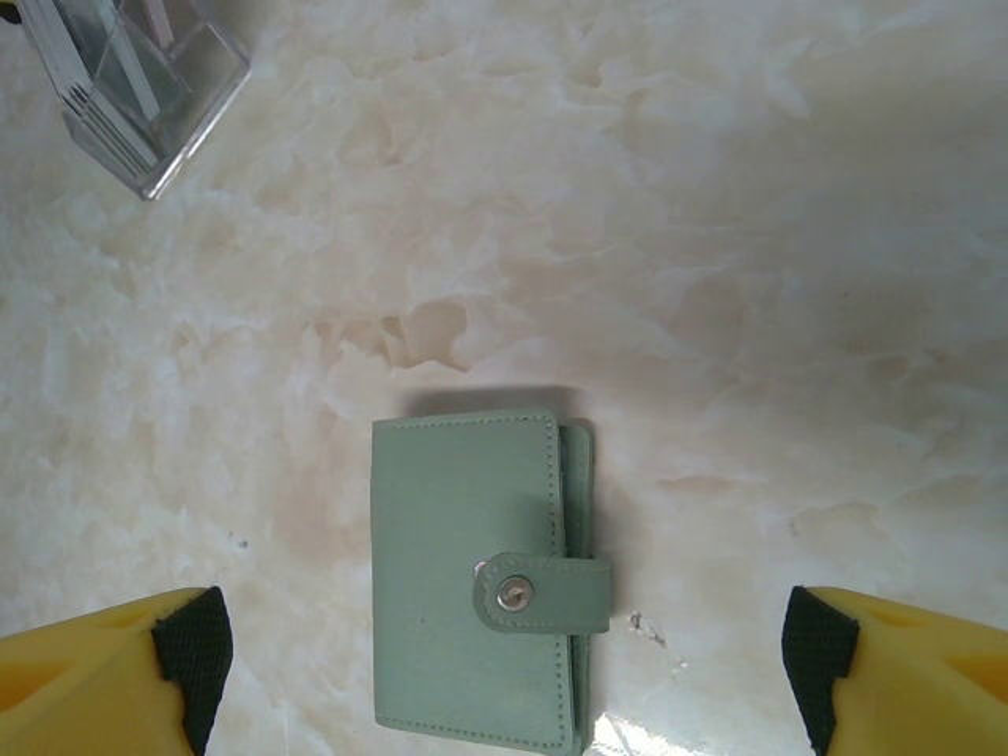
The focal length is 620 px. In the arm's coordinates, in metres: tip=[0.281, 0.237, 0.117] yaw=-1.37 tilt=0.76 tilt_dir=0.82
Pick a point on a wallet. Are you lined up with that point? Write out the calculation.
Wallet: at (492, 597)
Going straight down, the gripper lands at: (680, 546)
Error right in the picture ≈ -0.042 m
Error up in the picture ≈ -0.012 m
Picture right, in the arm's axes = (cos(yaw), sin(yaw)) = (cos(-1.37), sin(-1.37)) = (0.199, -0.980)
Picture up, in the arm's axes = (-sin(yaw), cos(yaw)) = (0.980, 0.199)
Move = error right · picture right + error up · picture up = -0.042 · (0.199, -0.980) + (-0.012) · (0.980, 0.199) = (-0.020, 0.039) m
Goal = tip + move = (0.281, 0.237) + (-0.020, 0.039) = (0.261, 0.276) m
Length of the move = √((-0.020)² + 0.039²) = 0.044 m
Lined up (within 0.02 m)? 0.044 ≥ 0.02, so no
